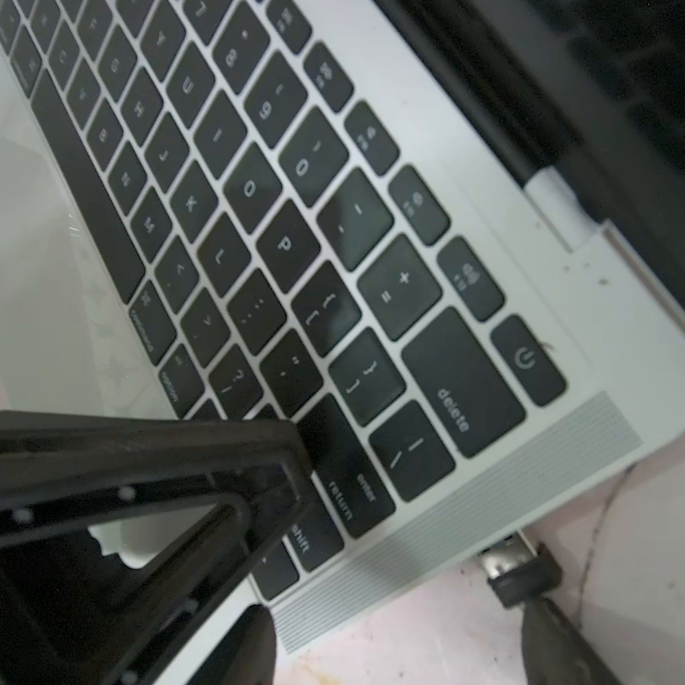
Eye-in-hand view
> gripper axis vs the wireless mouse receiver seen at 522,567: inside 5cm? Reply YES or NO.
YES
